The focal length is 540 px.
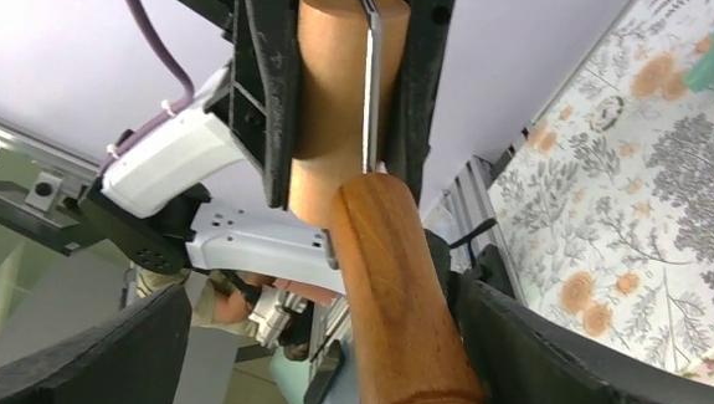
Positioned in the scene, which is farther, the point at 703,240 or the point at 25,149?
the point at 25,149

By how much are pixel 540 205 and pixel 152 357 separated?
558 mm

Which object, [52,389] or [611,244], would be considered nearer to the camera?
[52,389]

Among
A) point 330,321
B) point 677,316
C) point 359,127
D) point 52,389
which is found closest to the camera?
point 52,389

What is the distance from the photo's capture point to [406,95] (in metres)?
0.201

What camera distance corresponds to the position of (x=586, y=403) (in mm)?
76

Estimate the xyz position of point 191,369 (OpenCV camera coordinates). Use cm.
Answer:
(-77.3, 78.4, 243.5)

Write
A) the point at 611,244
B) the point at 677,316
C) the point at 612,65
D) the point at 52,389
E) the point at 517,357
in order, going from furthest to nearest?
the point at 612,65, the point at 611,244, the point at 677,316, the point at 517,357, the point at 52,389

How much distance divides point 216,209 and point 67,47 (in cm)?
40.7

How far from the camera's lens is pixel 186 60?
73.1cm

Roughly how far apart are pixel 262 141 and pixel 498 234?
1.602 ft

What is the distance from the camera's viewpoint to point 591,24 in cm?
71.9

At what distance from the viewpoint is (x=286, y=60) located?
0.197 meters

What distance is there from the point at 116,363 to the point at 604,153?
1.783 feet

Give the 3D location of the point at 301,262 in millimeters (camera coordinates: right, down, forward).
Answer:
(-56, 60, 525)

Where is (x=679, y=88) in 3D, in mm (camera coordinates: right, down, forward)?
(283, -99, 489)

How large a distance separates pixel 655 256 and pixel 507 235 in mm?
221

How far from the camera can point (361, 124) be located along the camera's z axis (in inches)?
7.90

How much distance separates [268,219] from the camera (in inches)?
21.32

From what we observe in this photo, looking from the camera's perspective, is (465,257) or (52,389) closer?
(52,389)

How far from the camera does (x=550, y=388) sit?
0.289ft

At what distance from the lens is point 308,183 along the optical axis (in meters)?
0.217

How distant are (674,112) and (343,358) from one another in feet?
2.192
